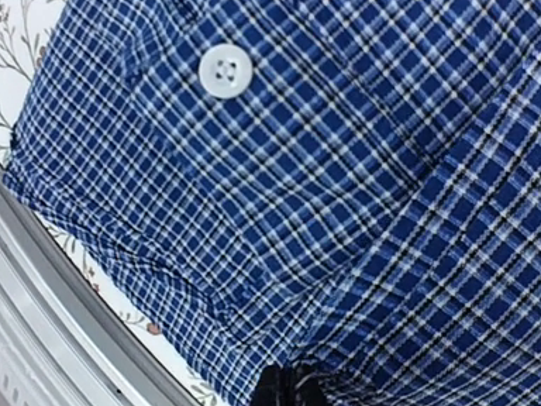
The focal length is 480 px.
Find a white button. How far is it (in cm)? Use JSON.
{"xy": [227, 69], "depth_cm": 11.1}
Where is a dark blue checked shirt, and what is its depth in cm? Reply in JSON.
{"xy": [455, 203], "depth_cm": 10.2}
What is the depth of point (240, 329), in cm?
13.9
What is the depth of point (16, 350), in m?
0.23
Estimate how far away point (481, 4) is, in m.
0.10
